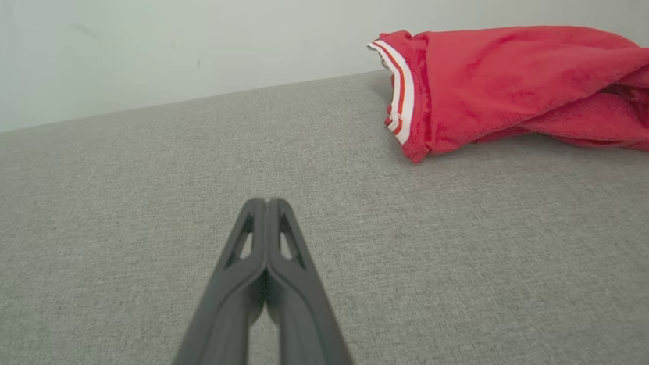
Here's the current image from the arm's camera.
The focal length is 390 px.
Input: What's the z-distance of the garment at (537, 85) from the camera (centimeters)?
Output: 27.5
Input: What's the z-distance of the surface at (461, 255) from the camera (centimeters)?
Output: 22.4
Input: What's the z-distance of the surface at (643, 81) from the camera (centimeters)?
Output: 25.4
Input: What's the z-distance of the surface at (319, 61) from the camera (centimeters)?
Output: 62.5
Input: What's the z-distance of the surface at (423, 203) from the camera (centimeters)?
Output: 25.6
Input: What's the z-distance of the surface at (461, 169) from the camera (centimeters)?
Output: 28.1
